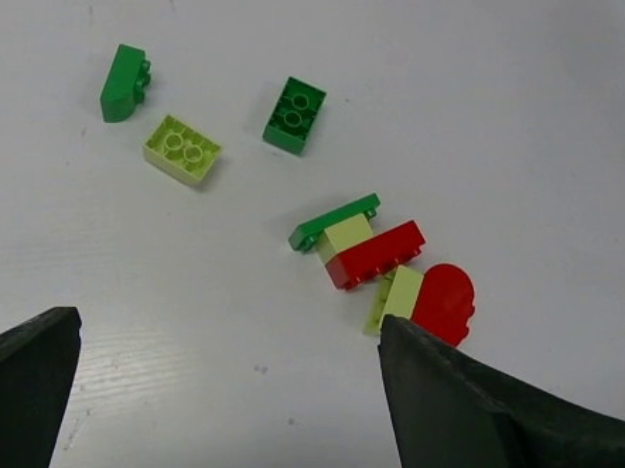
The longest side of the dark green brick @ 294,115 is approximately 2.1 inches.
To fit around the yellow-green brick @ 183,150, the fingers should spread 1.9 inches.
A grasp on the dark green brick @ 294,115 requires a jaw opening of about 1.3 inches.
